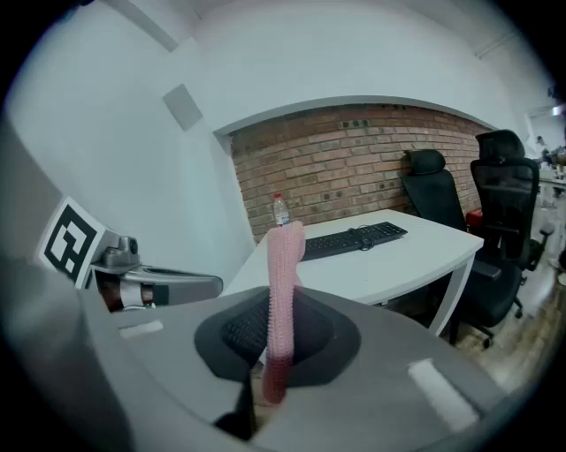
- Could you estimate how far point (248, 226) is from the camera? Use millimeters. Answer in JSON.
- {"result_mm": 862}
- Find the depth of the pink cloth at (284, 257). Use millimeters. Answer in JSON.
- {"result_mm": 95}
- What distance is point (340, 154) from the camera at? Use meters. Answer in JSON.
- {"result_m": 0.708}
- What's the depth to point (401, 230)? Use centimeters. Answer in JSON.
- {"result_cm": 37.2}
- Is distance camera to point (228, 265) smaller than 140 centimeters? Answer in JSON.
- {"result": true}
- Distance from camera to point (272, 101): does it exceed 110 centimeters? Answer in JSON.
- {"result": false}
